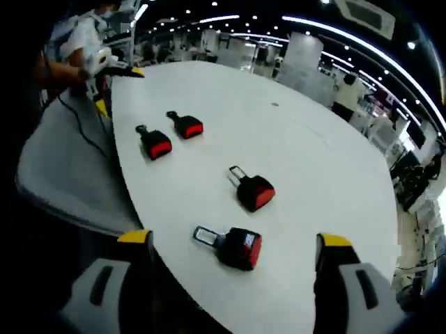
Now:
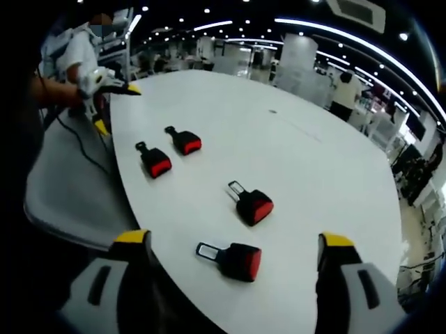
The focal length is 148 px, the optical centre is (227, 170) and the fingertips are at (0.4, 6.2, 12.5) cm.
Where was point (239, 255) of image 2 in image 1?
[238, 241]
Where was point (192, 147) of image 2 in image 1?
[194, 131]
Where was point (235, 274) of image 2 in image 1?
[234, 261]
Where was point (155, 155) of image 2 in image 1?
[155, 137]
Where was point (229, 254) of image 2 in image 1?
[228, 239]
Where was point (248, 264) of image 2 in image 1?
[248, 251]
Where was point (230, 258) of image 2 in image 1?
[229, 244]
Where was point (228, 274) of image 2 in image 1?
[226, 261]
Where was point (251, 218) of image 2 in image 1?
[252, 203]
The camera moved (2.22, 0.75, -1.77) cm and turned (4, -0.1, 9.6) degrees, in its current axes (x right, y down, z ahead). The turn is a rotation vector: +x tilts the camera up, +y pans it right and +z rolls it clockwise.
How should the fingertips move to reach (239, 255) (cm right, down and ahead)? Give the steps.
Same point in image 1: (238, 241)
Lens distortion: too large to triangulate
Depth by eye ≈ 16.9 cm
Right of the camera ≈ 1.5 cm
Down from the camera ≈ 11.1 cm
Offset = (right, down, depth) - fingertips = (1.5, 11.1, 16.9) - (0.4, 6.2, 12.5) = (1.1, 4.9, 4.4) cm
Between the fingers? no
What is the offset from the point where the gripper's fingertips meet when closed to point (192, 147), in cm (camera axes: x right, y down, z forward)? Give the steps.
Same point in image 1: (194, 131)
Lens distortion: small
Without the rotation = (194, 131) rotated by (-4, 0.1, -9.6) degrees = (190, 148)
Shift in x = 190 - 192 = -2 px, too small to triangulate
Depth by eye ≈ 32.9 cm
Right of the camera ≈ -8.1 cm
Down from the camera ≈ -5.4 cm
Offset = (right, down, depth) - fingertips = (-8.1, -5.4, 32.9) - (0.4, 6.2, 12.5) = (-8.5, -11.6, 20.4) cm
Between the fingers? no
